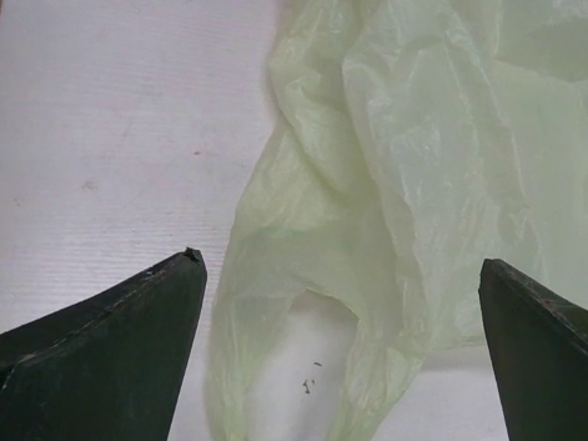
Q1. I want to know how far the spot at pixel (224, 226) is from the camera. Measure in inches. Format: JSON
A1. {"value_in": 14.9}

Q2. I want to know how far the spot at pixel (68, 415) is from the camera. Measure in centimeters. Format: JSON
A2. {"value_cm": 8.8}

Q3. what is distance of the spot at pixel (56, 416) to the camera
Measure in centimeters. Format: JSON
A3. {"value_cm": 8.5}

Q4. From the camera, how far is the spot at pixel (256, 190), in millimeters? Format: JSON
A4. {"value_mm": 383}

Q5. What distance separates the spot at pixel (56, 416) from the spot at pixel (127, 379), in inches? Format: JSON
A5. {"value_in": 0.9}

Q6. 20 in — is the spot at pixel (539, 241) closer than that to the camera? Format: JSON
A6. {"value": true}

